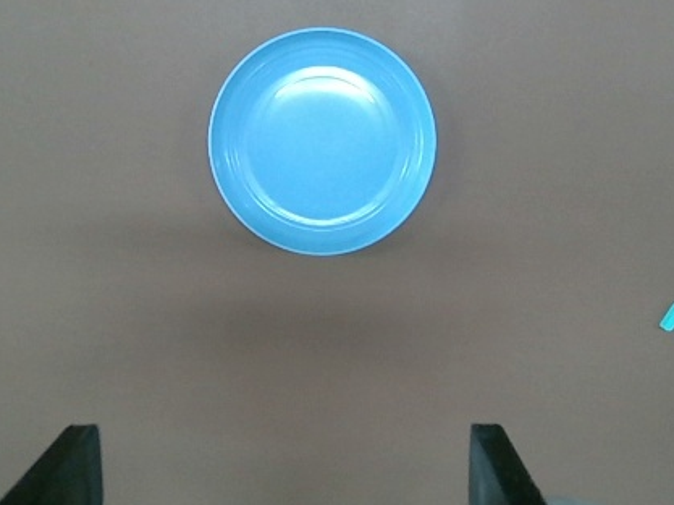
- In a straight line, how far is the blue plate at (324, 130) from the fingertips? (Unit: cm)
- ~41.6 centimeters
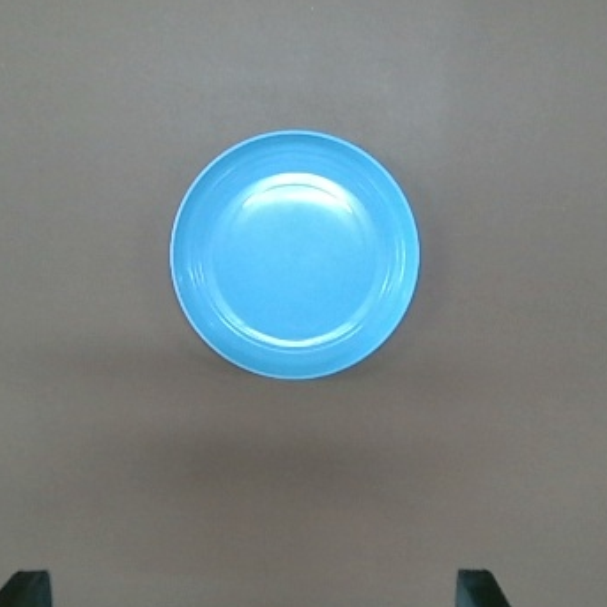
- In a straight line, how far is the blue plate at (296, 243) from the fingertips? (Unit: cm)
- ~41.8 centimeters
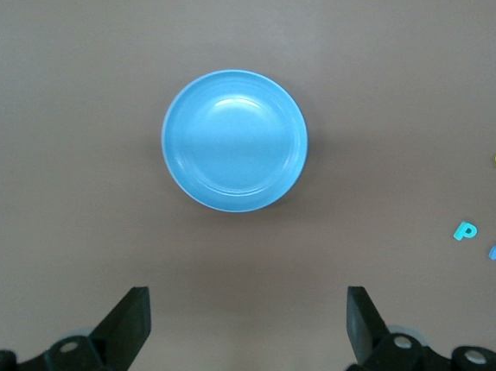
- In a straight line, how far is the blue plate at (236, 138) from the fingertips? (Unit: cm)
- ~32.9 centimeters
